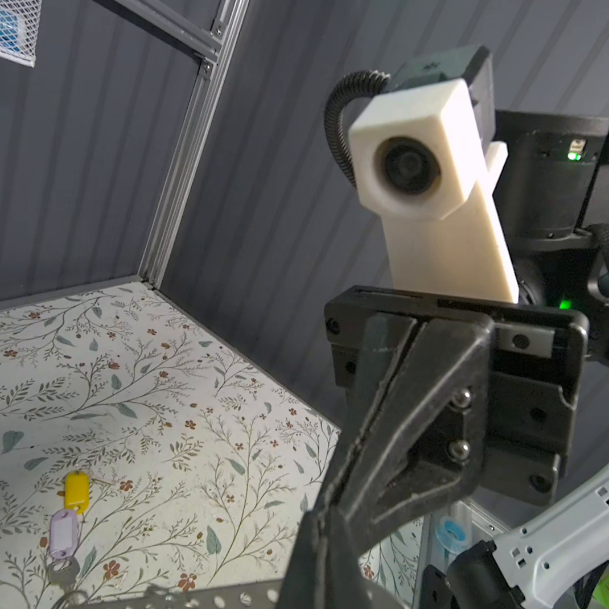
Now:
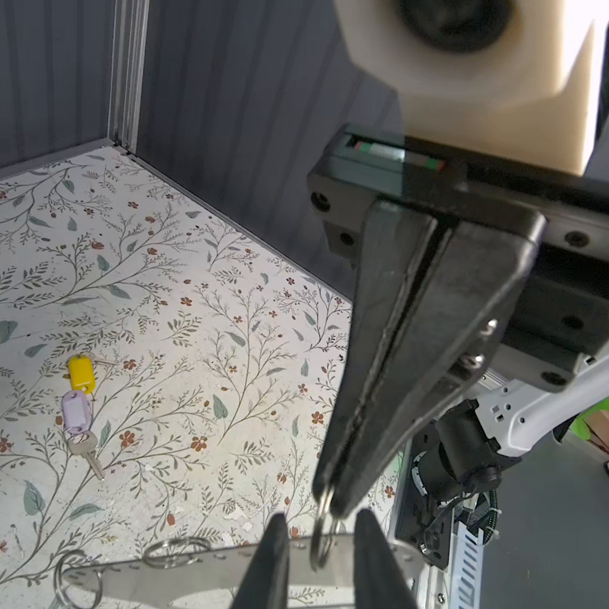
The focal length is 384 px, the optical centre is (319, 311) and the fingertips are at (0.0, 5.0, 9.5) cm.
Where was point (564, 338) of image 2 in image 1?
[539, 437]
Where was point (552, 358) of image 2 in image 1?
[533, 457]
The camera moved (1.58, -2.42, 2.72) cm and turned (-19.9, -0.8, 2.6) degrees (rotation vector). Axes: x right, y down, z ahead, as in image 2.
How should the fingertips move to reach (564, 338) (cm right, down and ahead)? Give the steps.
Match in image 1: (539, 437)
Lens distortion: small, but non-square pixels can throw off triangulation
Depth by eye ≈ 12.4 cm
Right of the camera = (x - centre x) * depth / focal length = (564 - 319) * 12.4 / 384 = 7.9 cm
Down from the camera = (y - centre y) * depth / focal length = (338 - 311) * 12.4 / 384 = 0.9 cm
From the fingertips = (right, down, depth) - fingertips = (7.9, 0.9, 12.4) - (0.0, 5.0, 9.5) = (7.9, -4.1, 2.9) cm
Would closing now pinch that exact spot? no
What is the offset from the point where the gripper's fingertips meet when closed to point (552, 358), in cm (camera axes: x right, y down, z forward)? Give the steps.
Match in image 1: (533, 457)
Lens distortion: small, but non-square pixels can throw off triangulation
Depth by eye ≈ 12.8 cm
Right of the camera = (x - centre x) * depth / focal length = (552 - 319) * 12.8 / 384 = 7.8 cm
Down from the camera = (y - centre y) * depth / focal length = (358 - 311) * 12.8 / 384 = 1.6 cm
From the fingertips = (right, down, depth) - fingertips = (7.8, 1.6, 12.8) - (0.0, 5.0, 9.5) = (7.8, -3.4, 3.3) cm
Would closing now pinch that exact spot? no
